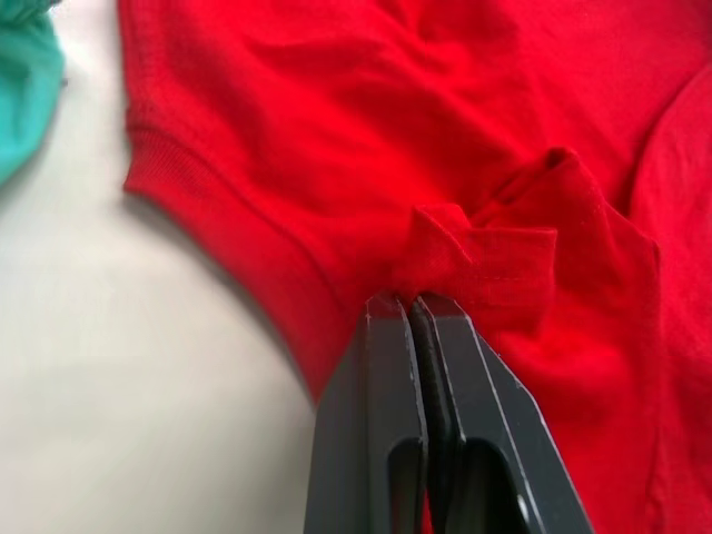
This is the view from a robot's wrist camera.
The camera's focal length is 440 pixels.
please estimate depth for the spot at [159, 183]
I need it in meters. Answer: 0.107 m
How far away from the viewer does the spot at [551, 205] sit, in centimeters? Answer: 12.1 cm
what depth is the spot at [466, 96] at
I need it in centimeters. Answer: 14.4 cm
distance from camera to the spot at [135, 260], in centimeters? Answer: 10.6 cm
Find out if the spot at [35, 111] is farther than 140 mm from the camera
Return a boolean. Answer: False
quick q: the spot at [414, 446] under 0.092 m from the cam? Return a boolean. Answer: True
